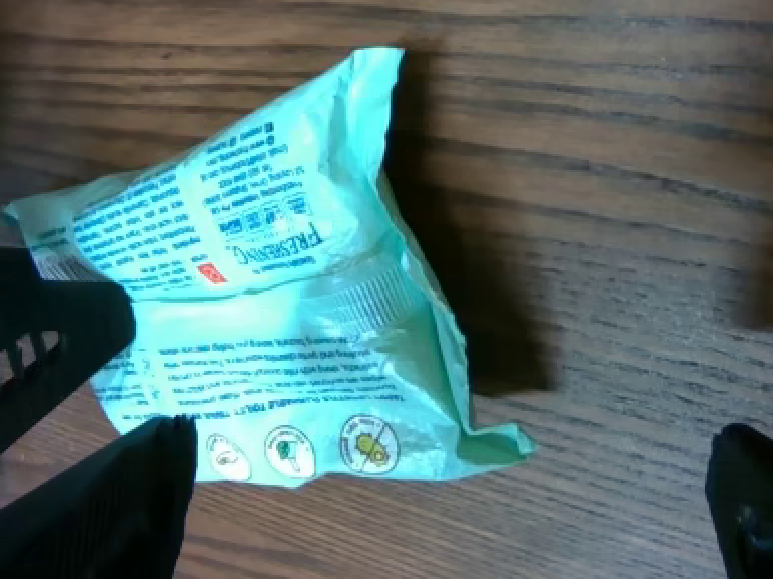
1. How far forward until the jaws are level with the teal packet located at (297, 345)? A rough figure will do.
Approximately 0.03 m
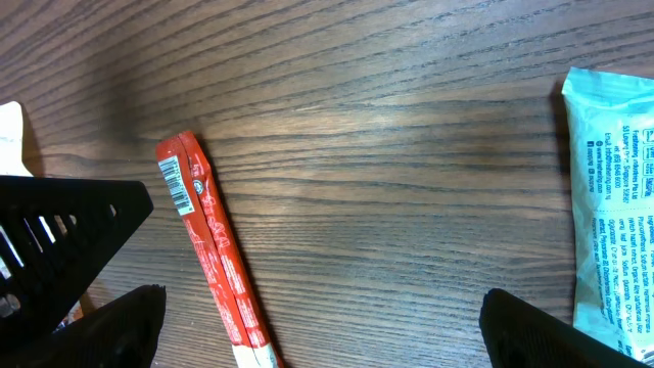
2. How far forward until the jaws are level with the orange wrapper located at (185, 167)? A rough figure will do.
Approximately 0.09 m
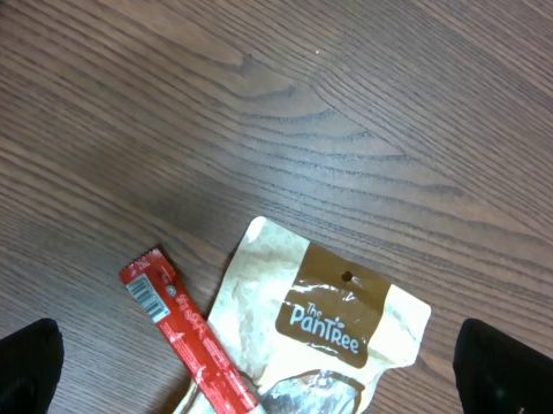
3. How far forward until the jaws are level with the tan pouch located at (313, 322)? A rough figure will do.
Approximately 0.12 m
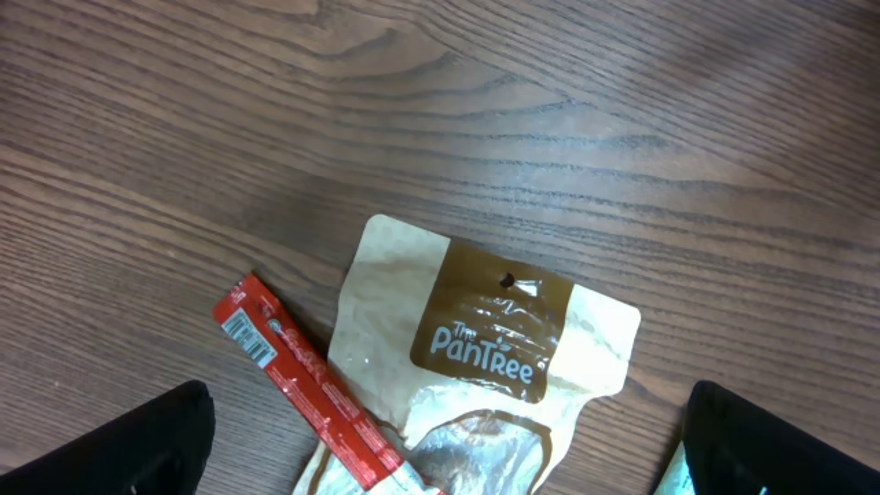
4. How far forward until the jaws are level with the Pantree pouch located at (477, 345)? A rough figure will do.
Approximately 0.11 m
